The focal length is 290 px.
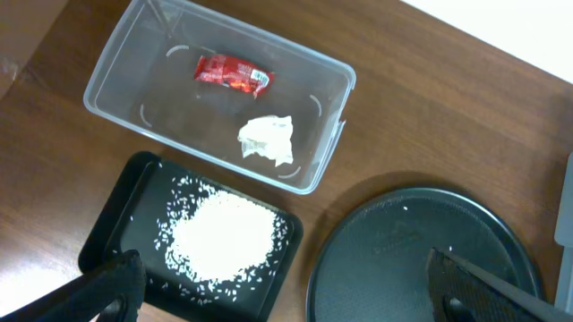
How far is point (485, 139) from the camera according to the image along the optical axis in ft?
1.627

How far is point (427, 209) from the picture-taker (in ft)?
1.529

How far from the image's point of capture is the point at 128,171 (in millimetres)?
412

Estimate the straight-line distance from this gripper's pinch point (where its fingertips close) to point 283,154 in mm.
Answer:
349

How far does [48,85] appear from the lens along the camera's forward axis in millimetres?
457

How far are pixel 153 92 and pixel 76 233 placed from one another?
24.3cm

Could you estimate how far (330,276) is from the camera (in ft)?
1.446

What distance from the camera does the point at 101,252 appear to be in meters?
0.422

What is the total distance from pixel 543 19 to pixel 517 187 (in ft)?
0.871

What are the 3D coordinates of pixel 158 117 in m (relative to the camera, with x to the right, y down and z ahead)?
(-0.206, -0.070, 0.461)

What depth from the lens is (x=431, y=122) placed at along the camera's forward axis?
49.4 cm

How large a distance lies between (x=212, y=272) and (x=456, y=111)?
48.0cm

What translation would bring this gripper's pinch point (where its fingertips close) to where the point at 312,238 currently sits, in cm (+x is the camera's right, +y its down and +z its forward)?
(4.0, 8.6, 35.5)

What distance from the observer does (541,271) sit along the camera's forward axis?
467 millimetres

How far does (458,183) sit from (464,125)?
10.2cm

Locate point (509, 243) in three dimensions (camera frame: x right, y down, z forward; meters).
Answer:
(0.350, 0.130, 0.453)

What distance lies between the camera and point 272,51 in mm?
412

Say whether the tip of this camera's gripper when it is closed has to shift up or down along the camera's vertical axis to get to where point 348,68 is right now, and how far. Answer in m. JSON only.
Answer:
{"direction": "up", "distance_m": 0.157}

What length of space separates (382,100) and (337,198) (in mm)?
184

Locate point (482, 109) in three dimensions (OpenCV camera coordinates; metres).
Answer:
(0.340, -0.091, 0.504)

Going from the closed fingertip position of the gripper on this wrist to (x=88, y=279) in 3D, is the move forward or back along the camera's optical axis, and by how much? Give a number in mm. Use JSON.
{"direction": "back", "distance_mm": 24}

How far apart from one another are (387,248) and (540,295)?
0.248 meters

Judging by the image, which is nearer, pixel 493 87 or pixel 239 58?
pixel 239 58

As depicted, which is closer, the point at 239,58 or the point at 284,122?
the point at 284,122
